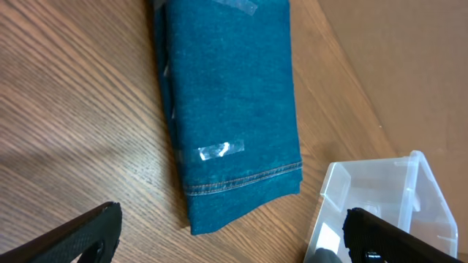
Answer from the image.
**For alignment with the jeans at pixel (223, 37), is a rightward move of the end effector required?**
No

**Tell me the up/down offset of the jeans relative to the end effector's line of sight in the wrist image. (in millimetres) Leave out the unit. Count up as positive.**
53

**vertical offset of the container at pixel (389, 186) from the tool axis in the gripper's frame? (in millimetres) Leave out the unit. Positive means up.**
-149

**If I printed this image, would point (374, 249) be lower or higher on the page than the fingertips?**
Lower

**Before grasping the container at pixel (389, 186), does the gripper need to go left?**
No

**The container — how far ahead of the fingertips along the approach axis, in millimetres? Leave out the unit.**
202

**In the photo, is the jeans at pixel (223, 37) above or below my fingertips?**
Above

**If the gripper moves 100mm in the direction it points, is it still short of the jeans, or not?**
Yes

